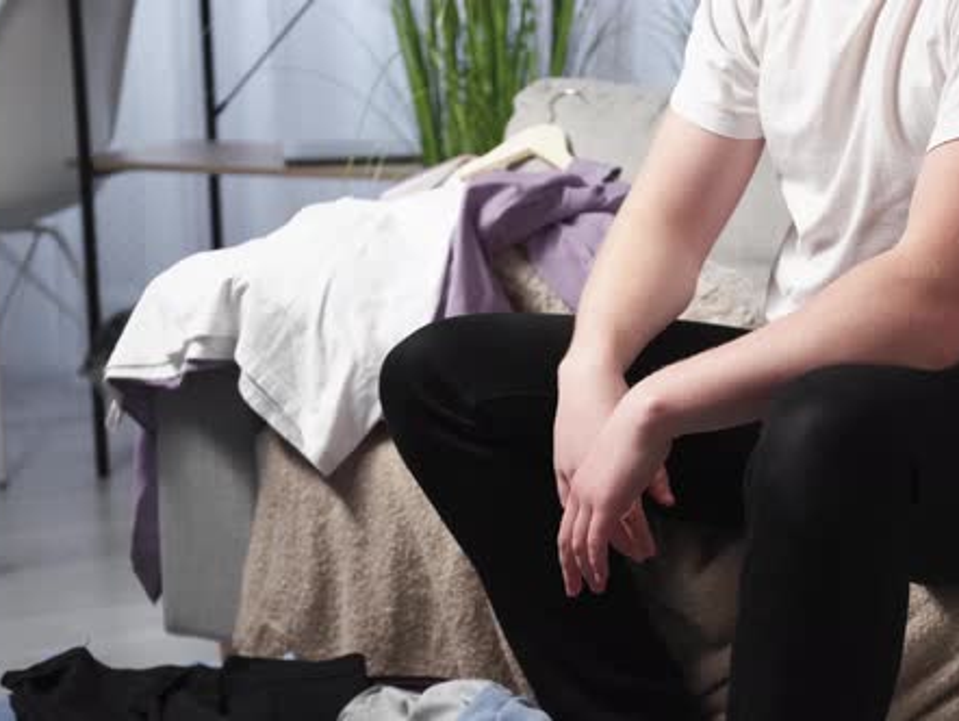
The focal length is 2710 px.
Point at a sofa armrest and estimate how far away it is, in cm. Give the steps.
Position in the image: (205, 502)
Opposite edges: (202, 637), (209, 372)
Span in pixels = √((209 - 202)² + (637 - 372)²) = 265 px
Actual span ≈ 23.0 cm
Distance from the camera = focal length × actual span / span in pixels = 2710 × 23.0 / 265 = 235.2 cm
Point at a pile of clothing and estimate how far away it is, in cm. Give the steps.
Position in the image: (348, 302)
Opposite edges: (122, 411), (617, 172)
Span in pixels = √((617 - 122)² + (411 - 172)²) = 550 px
Actual span ≈ 46.7 cm
Distance from the camera = focal length × actual span / span in pixels = 2710 × 46.7 / 550 = 230.1 cm
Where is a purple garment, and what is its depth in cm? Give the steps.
Position in the image: (469, 285)
Opposite edges: (135, 507), (617, 172)
Span in pixels = √((617 - 135)² + (507 - 172)²) = 587 px
Actual span ≈ 50.4 cm
Distance from the camera = focal length × actual span / span in pixels = 2710 × 50.4 / 587 = 232.7 cm
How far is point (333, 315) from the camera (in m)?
2.282
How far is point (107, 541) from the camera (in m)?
2.937
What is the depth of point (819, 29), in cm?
194.3
